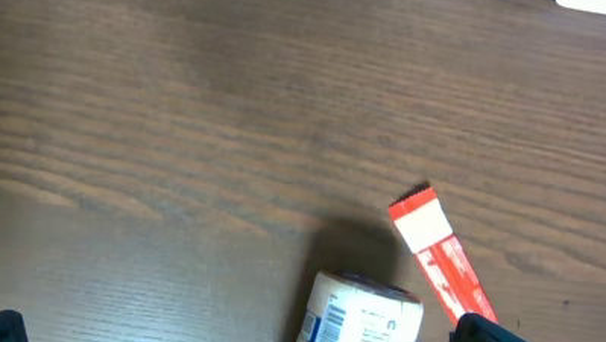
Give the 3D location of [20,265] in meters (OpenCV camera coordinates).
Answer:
(-0.189, 0.063, 0.307)

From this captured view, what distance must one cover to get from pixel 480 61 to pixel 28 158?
0.327 metres

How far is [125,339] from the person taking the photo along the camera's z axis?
0.317 metres

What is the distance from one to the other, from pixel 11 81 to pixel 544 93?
0.380 metres

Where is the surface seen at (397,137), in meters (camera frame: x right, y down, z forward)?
(0.065, -0.024, 0.361)

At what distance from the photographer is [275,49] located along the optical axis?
34.9 cm

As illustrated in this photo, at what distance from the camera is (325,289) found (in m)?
0.295

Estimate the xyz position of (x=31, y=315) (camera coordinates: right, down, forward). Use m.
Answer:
(-0.181, 0.096, 0.306)

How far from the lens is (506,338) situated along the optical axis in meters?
0.086

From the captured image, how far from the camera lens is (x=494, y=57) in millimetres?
379

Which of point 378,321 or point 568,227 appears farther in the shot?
point 568,227

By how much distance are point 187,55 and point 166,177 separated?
3.40 inches

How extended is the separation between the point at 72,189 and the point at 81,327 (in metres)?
0.093

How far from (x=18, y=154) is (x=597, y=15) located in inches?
16.94

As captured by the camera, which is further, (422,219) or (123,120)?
(422,219)

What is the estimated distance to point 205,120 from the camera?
0.336 metres

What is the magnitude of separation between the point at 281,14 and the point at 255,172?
0.114m

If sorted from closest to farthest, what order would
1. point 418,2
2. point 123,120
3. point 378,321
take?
point 378,321, point 123,120, point 418,2

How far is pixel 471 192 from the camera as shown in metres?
0.369

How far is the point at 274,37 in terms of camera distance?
0.350 metres

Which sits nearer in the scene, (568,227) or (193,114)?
(193,114)

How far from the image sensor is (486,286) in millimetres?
367

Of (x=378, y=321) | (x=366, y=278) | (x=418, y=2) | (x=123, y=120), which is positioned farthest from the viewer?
(x=418, y=2)
